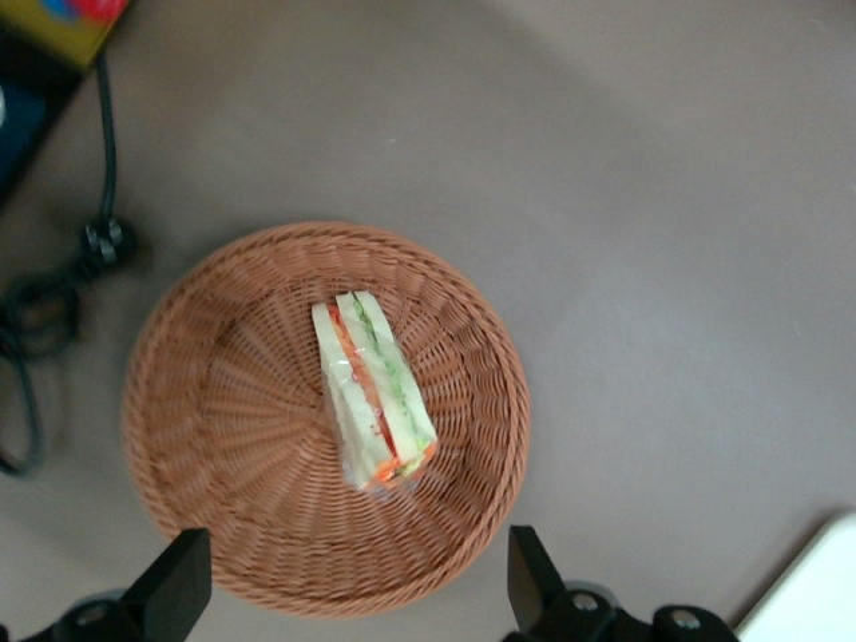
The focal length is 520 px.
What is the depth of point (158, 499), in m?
0.361
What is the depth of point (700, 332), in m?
0.432
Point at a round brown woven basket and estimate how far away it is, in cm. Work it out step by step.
Position in the image: (230, 440)
Endpoints: (186, 277), (469, 561)
Span in pixels = sqrt((469 - 186)^2 + (561 - 277)^2) = 401 px
Real span: about 29.0 cm
Depth = focal length * real span / span in pixels = 520 * 29.0 / 401 = 37.6 cm
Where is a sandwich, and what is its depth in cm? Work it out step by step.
Position in the image: (388, 435)
Endpoints: (332, 402), (412, 376)
Span in pixels = sqrt((412 - 332)^2 + (402 - 376)^2) = 84 px
Real span: about 5.8 cm
Depth = focal length * real span / span in pixels = 520 * 5.8 / 84 = 35.9 cm
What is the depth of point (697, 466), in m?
0.437
